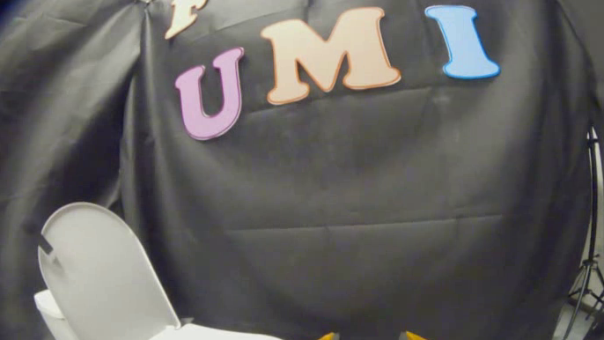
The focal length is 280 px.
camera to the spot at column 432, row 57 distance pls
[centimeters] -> 70.5 centimeters.
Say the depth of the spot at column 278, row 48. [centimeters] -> 82.7 centimeters.
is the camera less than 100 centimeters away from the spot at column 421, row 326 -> Yes.
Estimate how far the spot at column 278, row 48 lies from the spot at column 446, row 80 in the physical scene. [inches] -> 20.5 inches.
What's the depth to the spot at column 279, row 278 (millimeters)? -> 822 millimeters.
